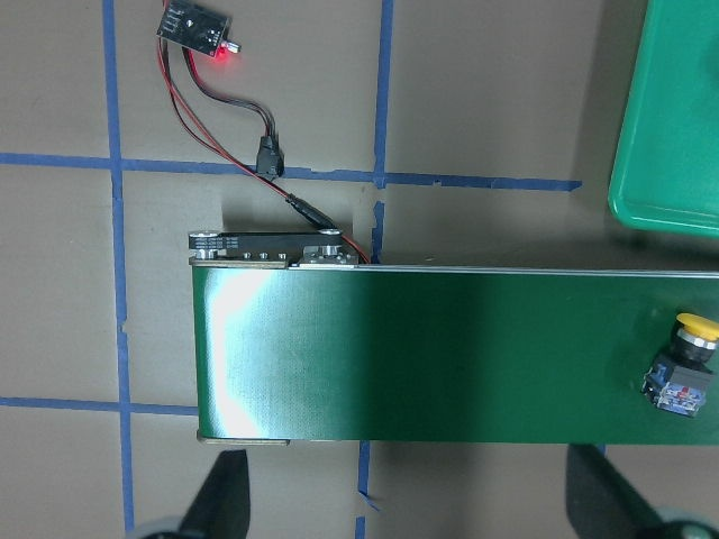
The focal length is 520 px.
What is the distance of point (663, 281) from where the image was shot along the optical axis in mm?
421

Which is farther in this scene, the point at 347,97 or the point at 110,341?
the point at 110,341

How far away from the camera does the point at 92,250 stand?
0.487 m

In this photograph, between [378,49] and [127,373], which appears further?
[127,373]

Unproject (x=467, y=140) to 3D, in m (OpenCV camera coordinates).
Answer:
(0.095, -0.118, 0.468)

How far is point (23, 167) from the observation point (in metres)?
0.471

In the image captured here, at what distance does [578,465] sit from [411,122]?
0.377 m

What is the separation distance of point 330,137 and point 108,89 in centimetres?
20.0

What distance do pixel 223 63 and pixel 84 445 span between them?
1.303 ft

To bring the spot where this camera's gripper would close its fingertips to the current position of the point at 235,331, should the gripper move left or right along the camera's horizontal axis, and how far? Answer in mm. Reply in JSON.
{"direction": "left", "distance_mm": 116}

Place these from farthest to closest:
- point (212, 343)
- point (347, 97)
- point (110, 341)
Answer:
point (110, 341) → point (347, 97) → point (212, 343)

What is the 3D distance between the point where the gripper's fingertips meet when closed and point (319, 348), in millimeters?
273

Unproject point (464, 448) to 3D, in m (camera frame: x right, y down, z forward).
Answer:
(0.103, 0.179, 0.526)

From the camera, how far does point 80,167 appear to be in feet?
1.547

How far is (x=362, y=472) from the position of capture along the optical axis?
1.740 feet

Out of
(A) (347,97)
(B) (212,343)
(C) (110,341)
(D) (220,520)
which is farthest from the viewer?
(C) (110,341)

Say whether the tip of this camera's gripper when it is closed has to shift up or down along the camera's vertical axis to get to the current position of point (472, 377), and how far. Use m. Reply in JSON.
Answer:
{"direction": "down", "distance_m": 0.031}

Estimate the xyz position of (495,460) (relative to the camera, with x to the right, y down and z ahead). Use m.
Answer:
(0.136, 0.193, 0.529)

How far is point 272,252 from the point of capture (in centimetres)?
43.1

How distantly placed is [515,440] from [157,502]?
366mm

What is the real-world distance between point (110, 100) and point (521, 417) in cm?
45.2

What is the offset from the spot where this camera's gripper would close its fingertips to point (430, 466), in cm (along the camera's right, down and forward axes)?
(5.7, 14.1, 37.0)

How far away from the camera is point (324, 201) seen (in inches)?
18.82

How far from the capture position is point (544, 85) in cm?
45.9

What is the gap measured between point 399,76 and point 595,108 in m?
0.177

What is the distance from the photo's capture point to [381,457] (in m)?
0.528

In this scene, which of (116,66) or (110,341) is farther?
(110,341)
